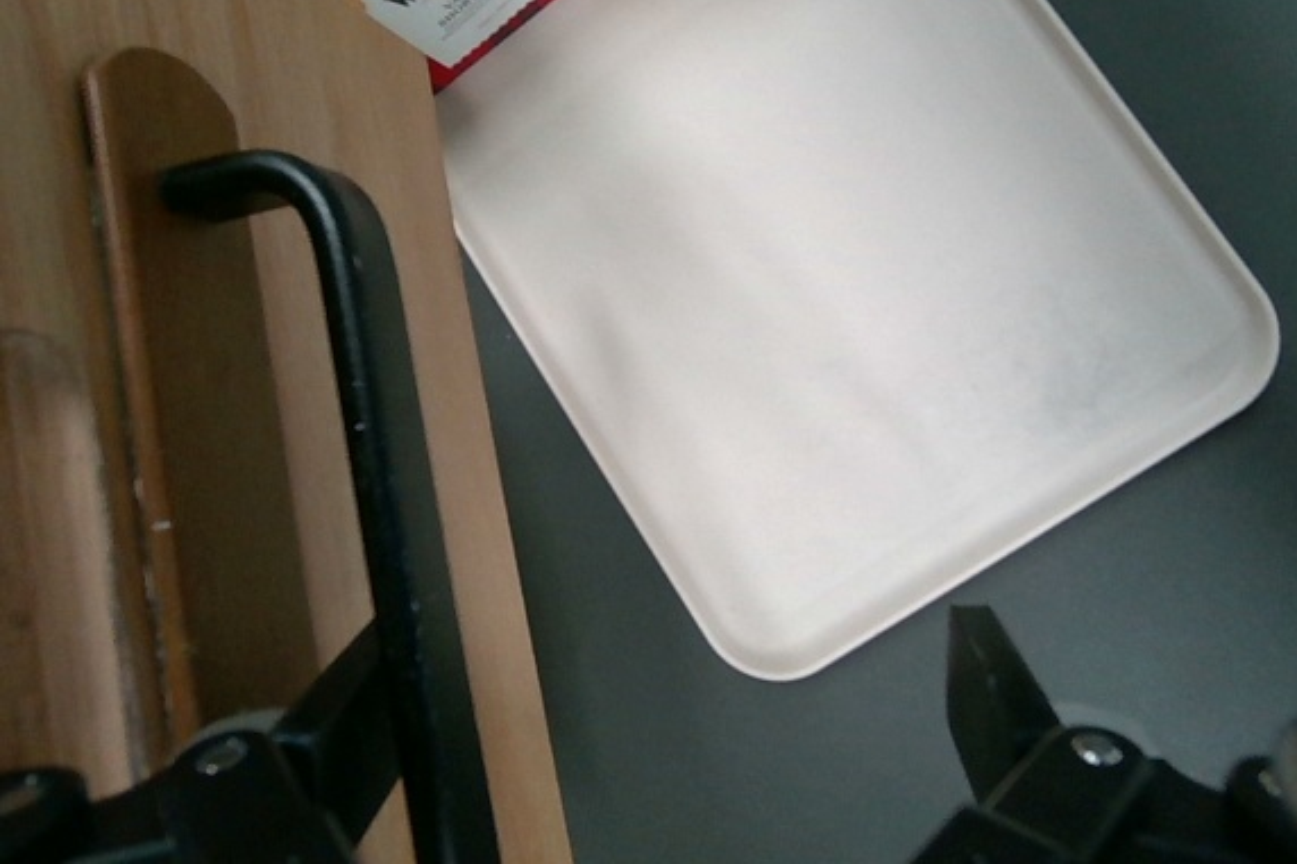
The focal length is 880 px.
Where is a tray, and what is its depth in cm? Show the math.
Location: (865, 286)
Edges: (576, 424), (1078, 50)
Apparent size = sqrt((1078 - 576)^2 + (424 - 50)^2) = 626 px
True size: about 27.2 cm
Distance from the camera = focal length * true size / apparent size = 880 * 27.2 / 626 = 38.2 cm
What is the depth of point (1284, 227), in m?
0.35
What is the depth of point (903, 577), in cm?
37.6
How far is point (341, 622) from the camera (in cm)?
16.2
